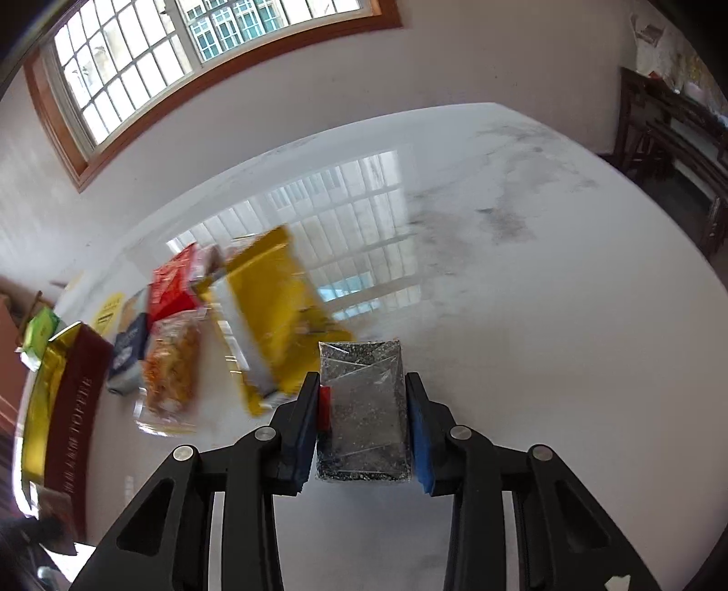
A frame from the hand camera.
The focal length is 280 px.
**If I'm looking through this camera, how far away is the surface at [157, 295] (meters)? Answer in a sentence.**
The surface at [157, 295] lies at roughly 0.218 meters from the camera.

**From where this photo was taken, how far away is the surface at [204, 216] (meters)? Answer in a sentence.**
The estimated depth of the surface at [204, 216] from the camera is 0.335 meters.

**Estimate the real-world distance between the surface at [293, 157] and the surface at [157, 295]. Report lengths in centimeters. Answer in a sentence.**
The surface at [293, 157] and the surface at [157, 295] sit about 28.9 centimeters from each other.

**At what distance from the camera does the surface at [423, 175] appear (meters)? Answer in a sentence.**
The z-distance from the camera to the surface at [423, 175] is 0.248 meters.

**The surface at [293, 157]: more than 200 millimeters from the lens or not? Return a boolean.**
true

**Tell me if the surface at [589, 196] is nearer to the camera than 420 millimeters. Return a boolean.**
true

